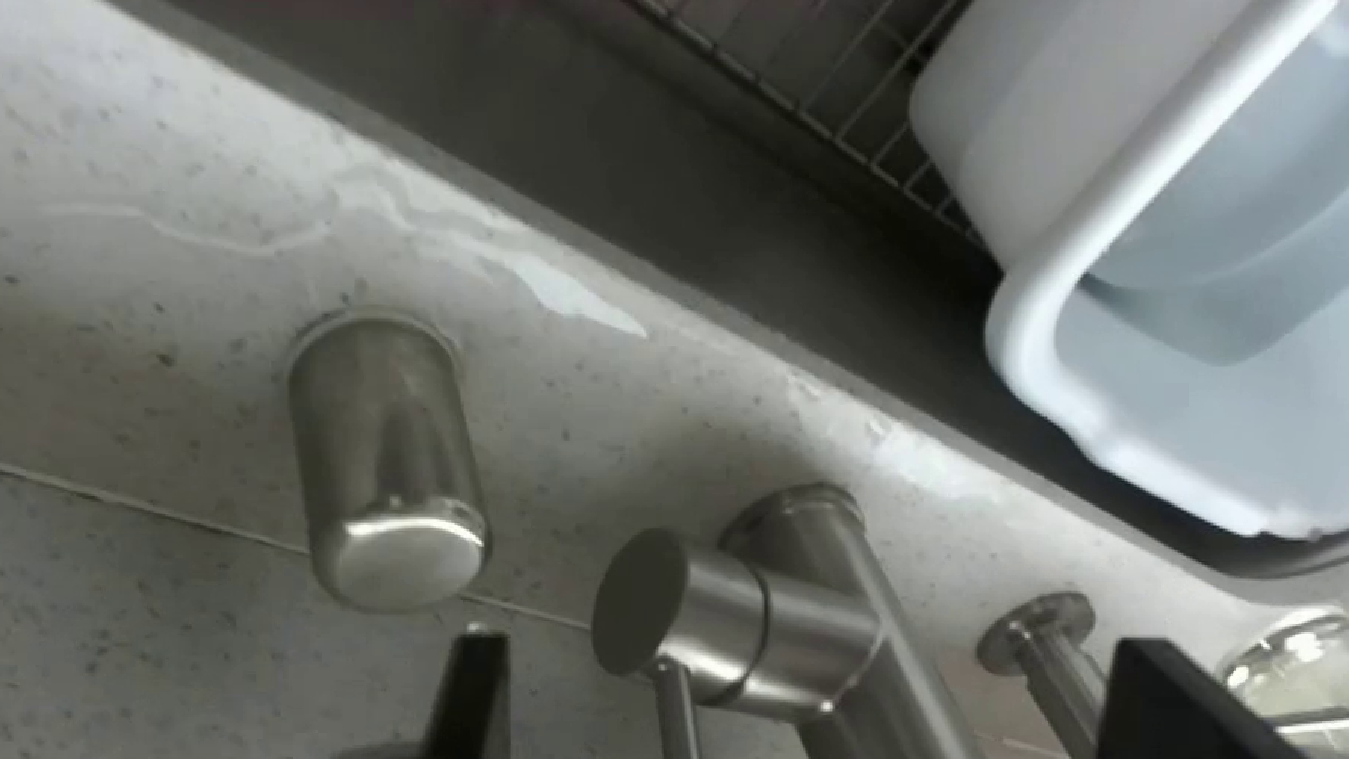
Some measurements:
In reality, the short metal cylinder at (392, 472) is 0.040m wide.
